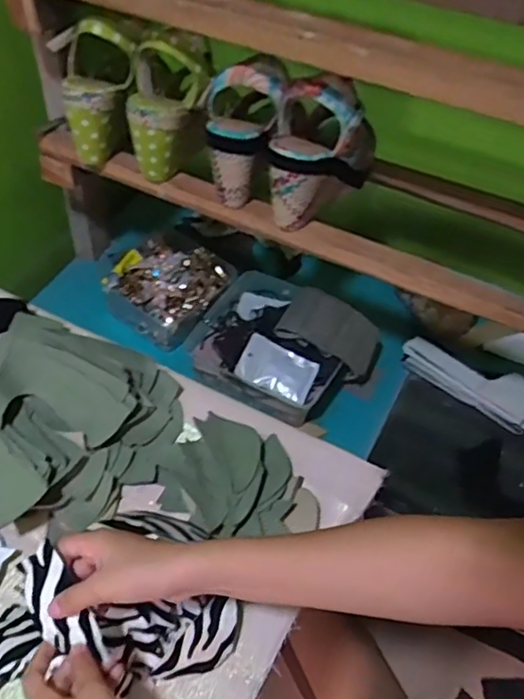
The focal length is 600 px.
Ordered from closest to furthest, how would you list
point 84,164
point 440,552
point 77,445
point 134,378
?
point 440,552
point 77,445
point 134,378
point 84,164

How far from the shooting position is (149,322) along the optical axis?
2.819 ft

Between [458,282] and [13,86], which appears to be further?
[13,86]

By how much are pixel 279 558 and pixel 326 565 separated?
0.107ft

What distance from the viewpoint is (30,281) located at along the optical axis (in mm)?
977

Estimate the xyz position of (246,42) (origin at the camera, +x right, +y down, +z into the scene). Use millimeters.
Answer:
(-18, -269, 586)

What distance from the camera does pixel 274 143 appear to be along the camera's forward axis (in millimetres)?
634

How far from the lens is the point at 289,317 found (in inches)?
34.34

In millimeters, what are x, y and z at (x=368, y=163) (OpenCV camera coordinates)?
(119, -209, 754)

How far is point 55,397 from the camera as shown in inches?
23.06

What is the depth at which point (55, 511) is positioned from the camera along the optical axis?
55.7 cm

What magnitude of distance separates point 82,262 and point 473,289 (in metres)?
0.634

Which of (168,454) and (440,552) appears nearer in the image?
(440,552)

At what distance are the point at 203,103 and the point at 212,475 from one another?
0.393 metres

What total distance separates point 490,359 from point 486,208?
0.899 ft

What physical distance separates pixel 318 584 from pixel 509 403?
543 mm

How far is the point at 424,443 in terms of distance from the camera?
2.714 ft

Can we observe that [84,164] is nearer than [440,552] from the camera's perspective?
No

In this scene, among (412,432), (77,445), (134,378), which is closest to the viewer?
(77,445)

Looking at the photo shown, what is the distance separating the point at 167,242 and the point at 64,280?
7.40 inches

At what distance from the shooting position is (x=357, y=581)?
1.274 ft

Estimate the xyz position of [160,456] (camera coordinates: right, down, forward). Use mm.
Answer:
(-106, 113, 604)

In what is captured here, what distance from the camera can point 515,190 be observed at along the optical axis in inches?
36.23
